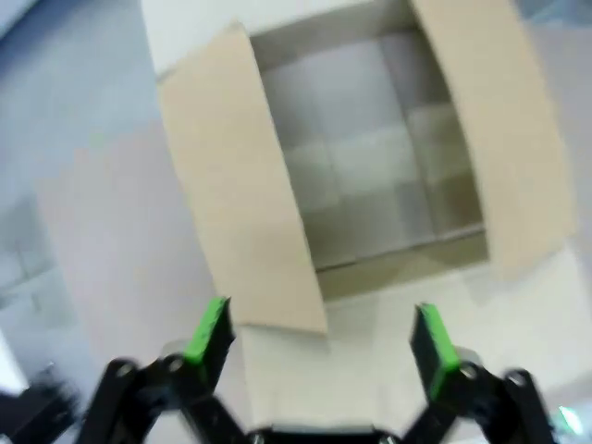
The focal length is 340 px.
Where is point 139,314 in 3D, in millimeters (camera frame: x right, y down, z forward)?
(-244, 136, 471)

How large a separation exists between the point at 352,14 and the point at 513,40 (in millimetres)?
145

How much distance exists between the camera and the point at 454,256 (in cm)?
30.9

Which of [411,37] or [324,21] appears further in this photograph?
[411,37]

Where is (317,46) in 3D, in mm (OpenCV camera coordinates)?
(23, -195, 327)

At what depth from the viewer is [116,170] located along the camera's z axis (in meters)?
0.427

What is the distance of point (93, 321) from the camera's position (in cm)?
49.8

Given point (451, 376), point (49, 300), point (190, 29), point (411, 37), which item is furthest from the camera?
point (49, 300)

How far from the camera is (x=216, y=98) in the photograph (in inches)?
9.60

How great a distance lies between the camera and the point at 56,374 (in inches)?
71.77

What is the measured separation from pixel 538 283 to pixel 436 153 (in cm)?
17.9

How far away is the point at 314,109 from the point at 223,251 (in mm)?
189

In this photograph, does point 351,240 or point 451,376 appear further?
point 351,240

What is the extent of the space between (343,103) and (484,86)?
0.581 ft

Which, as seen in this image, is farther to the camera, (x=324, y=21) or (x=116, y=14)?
(x=116, y=14)

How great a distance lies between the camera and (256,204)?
0.813 ft

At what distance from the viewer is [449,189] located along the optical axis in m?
0.351

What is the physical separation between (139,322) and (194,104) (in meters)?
0.369

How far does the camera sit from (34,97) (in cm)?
132.5

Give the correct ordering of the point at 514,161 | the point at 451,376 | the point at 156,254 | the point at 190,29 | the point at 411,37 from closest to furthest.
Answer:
the point at 451,376, the point at 514,161, the point at 190,29, the point at 411,37, the point at 156,254

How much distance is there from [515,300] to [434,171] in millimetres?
168

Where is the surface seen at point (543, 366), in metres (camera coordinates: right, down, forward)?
(0.216, 0.122, 0.218)

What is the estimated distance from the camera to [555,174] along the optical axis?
0.225 meters
